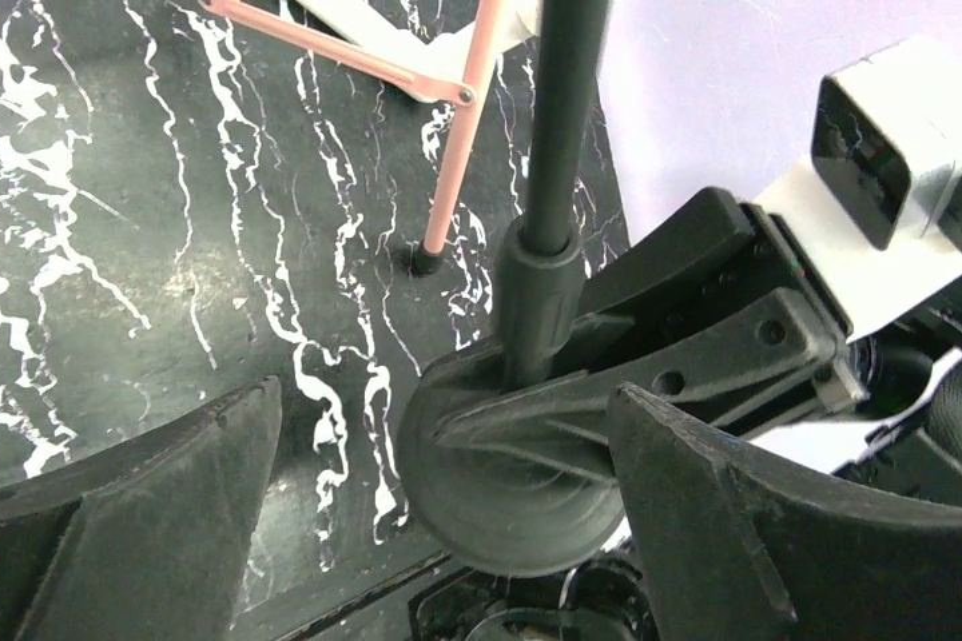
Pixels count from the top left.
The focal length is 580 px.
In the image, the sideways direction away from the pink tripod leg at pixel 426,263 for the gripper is right.
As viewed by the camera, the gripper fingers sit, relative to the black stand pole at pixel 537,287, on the left.
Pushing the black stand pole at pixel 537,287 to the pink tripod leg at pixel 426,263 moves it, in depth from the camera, farther
